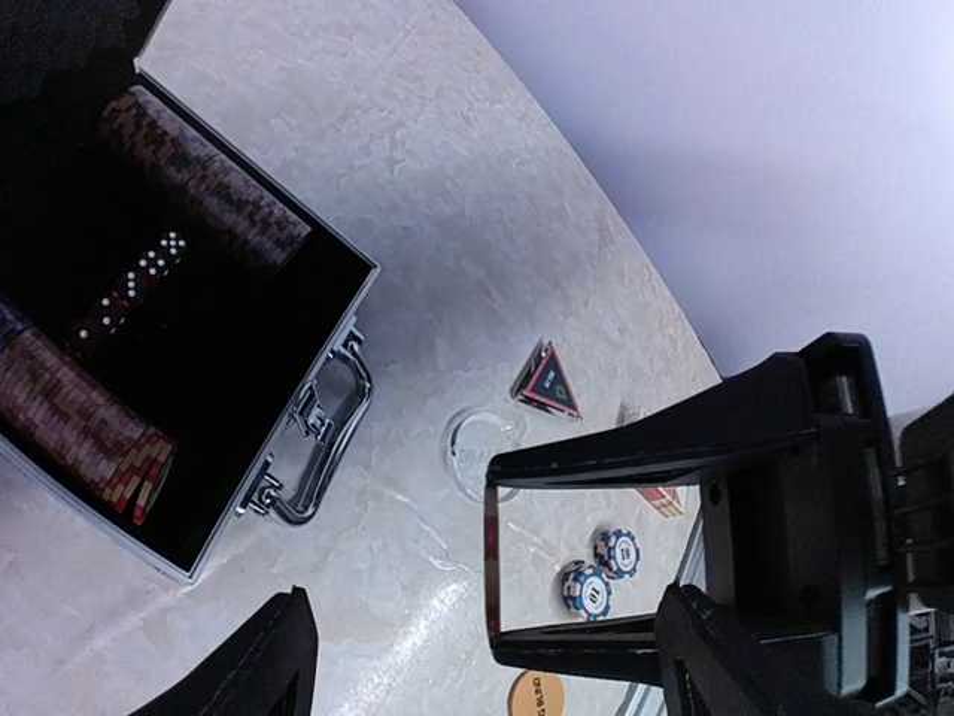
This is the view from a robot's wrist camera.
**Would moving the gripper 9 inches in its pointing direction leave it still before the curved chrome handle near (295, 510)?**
No.

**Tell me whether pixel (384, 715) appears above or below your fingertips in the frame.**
In the frame, pixel (384, 715) is below the fingertips.

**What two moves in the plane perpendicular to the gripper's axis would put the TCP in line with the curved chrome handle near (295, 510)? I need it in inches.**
It's 3.6 inches to the left and 3.4 inches down.

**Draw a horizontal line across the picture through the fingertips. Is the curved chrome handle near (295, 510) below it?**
No.

